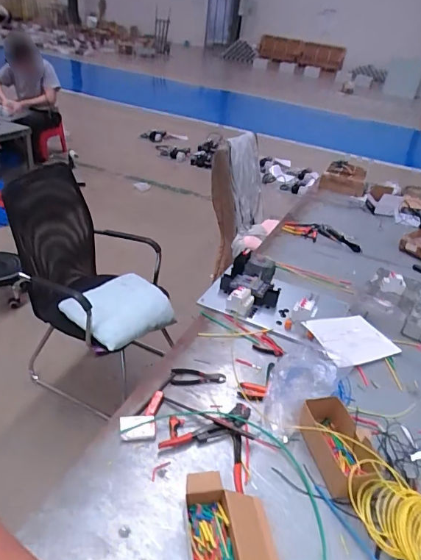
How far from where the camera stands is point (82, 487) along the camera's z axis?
89.9cm

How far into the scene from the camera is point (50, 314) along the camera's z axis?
1.671m

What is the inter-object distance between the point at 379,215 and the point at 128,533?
2.051 metres

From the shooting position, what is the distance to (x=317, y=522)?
905 mm

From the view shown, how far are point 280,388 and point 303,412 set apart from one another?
10.4cm

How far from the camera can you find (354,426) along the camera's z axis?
1.056 metres

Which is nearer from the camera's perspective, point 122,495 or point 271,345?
point 122,495

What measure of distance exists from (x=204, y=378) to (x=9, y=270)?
1.431 meters

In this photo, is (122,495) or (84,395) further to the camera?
(84,395)

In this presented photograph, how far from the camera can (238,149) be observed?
86.66 inches

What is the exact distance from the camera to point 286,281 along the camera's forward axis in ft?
5.574

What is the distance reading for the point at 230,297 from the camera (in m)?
1.457

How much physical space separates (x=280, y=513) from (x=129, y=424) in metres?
0.407

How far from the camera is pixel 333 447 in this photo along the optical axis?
1.023m

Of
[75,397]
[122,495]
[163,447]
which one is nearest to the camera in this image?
[122,495]

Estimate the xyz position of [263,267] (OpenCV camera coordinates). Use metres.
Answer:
(0.199, -0.047, 1.564)

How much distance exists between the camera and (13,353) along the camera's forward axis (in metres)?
1.957

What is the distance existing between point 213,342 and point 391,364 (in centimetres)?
57.7

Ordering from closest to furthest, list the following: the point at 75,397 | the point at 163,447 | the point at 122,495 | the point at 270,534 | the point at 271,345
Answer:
the point at 270,534, the point at 122,495, the point at 163,447, the point at 271,345, the point at 75,397

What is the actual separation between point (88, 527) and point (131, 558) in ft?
0.360

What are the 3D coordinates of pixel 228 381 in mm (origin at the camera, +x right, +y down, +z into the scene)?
(53, 294, 1208)

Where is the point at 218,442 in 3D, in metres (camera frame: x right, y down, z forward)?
(0.019, 0.403, 1.031)
